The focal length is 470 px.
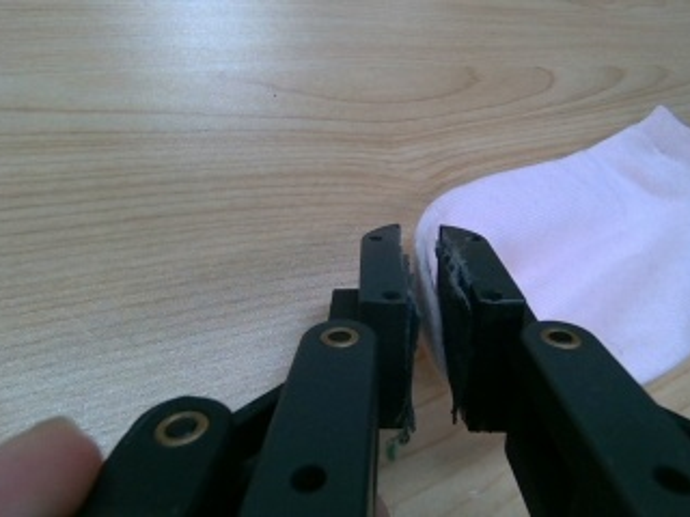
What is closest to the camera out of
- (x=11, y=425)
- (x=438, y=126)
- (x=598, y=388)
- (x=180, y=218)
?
(x=598, y=388)

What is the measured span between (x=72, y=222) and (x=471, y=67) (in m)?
0.15

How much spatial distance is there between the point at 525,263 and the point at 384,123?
64mm

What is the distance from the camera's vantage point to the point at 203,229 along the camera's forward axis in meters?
0.12

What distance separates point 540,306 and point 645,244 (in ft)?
0.20

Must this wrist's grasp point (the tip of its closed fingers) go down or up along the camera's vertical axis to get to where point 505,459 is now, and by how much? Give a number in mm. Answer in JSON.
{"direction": "down", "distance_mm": 46}

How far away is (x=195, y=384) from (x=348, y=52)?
0.406ft

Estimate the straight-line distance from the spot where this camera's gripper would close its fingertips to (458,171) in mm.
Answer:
55

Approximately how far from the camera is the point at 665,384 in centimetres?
12.4

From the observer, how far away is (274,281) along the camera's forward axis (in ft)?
0.38

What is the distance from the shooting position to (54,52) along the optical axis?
0.429 feet

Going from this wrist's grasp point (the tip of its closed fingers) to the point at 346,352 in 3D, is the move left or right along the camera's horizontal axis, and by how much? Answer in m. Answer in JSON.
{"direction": "left", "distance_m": 0.016}

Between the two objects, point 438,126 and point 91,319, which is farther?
point 438,126

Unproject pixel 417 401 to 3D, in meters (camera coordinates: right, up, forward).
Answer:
(0.017, -0.034, 0.110)

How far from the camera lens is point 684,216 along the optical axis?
0.545ft

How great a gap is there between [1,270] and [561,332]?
109mm

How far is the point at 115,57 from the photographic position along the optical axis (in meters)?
0.14

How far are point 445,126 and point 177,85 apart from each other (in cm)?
8.6

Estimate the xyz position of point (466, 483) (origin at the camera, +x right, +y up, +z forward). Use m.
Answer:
(0.028, -0.051, 0.104)

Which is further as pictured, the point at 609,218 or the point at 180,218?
the point at 609,218

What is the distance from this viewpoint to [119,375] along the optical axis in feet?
0.32

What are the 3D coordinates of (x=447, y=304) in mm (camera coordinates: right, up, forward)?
(20, -9, 88)

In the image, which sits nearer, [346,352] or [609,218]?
[346,352]

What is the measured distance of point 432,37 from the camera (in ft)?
0.61

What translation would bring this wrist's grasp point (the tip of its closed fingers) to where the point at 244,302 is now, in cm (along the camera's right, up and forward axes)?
(-4.0, -0.8, 0.0)

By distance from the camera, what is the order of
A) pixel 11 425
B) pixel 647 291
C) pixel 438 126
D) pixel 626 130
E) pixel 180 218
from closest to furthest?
pixel 11 425
pixel 180 218
pixel 647 291
pixel 438 126
pixel 626 130

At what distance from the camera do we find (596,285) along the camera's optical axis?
5.23 inches
